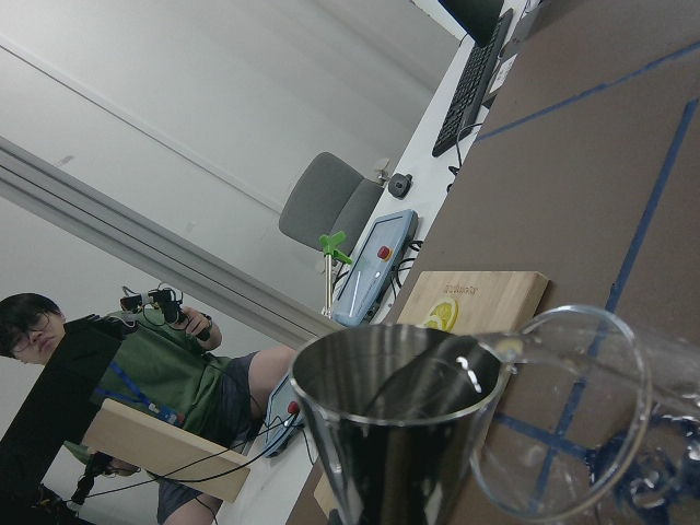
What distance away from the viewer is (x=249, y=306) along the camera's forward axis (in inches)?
26.77

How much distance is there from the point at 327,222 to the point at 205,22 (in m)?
1.234

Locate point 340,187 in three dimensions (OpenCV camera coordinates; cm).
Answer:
(-4.6, -36.5, 238.2)

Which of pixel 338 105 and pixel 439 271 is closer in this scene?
pixel 439 271

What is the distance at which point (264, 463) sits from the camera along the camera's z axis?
123.0 cm

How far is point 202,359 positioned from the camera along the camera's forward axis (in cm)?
173.0

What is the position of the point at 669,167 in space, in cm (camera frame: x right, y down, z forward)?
(27.0, -8.2, 42.8)

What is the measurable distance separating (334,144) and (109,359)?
6.246ft

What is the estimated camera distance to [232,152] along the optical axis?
103.04 inches

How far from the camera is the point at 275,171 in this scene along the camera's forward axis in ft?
8.828

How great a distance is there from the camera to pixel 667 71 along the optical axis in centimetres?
49.3

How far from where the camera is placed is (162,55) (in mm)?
2514

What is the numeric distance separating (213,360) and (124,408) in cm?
51.0

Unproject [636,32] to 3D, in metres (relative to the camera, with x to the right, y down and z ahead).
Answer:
(0.325, -0.266, 0.576)

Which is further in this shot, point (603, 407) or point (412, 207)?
point (412, 207)

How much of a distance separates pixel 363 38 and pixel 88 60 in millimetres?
1326

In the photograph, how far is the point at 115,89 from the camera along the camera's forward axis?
2.436 m

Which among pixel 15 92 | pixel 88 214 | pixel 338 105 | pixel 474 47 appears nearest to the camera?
pixel 88 214

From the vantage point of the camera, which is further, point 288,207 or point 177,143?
point 177,143

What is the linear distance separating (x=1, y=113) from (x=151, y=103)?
641mm

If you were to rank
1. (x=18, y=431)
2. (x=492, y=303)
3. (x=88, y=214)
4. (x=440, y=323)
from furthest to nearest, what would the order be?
1. (x=18, y=431)
2. (x=88, y=214)
3. (x=440, y=323)
4. (x=492, y=303)

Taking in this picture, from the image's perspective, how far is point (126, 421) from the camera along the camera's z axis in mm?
1209

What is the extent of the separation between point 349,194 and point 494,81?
1.391m
